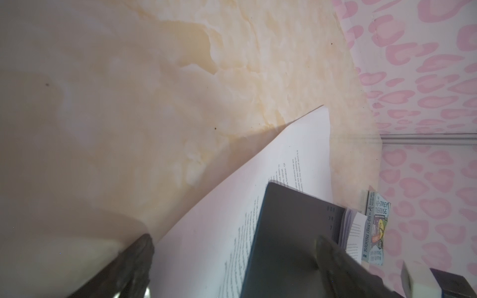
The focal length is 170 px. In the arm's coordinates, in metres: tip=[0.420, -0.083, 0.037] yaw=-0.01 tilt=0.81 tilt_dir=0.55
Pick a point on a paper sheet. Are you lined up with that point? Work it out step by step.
Paper sheet: at (202, 251)
Going straight down, the gripper lands at: (197, 221)
Error right in the image: about 0.003 m
Error up in the image: about -0.022 m
Image right, in the arm's axes = (cos(yaw), sin(yaw)) = (cos(-0.01), sin(-0.01)) = (1.000, -0.010)
Image up, in the arm's axes = (-sin(yaw), cos(yaw)) = (0.010, 1.000)
Move = error right * image right + error up * image up = 0.003 * (1.000, -0.010) + (-0.022) * (0.010, 1.000) = (0.003, -0.022) m
New position = tip + move = (0.420, -0.083) + (0.003, -0.022) = (0.423, -0.105) m
Distance to move = sqrt(0.003^2 + (-0.022)^2) = 0.022 m
Lined up (within 0.02 m)? 0.022 >= 0.02, so no
